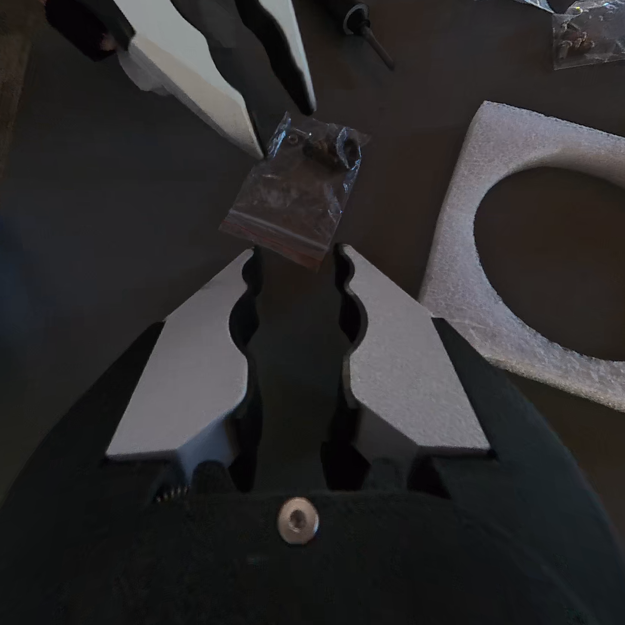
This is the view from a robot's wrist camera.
Q: Tell me the distance between the camera and the spot at column 389, row 312. Spell it out.
A: ten centimetres
Q: Now determine: the spot at column 486, row 69 or the spot at column 143, row 513, which is farther from the camera?
A: the spot at column 486, row 69
Q: what depth is the spot at column 500, row 167 at
Spell it out.
A: fifteen centimetres
Q: Looking at this photo, what's the depth of the spot at column 233, row 340? Spell it out.
A: nine centimetres
